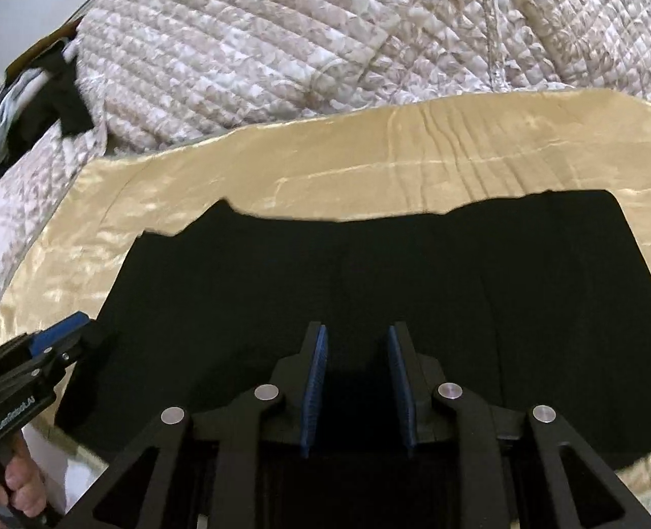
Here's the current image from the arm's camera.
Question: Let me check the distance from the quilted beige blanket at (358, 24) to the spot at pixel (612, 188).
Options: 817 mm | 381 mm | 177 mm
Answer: 381 mm

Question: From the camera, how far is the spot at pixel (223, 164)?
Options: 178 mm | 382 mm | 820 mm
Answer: 382 mm

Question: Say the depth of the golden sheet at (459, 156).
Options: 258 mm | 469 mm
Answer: 258 mm

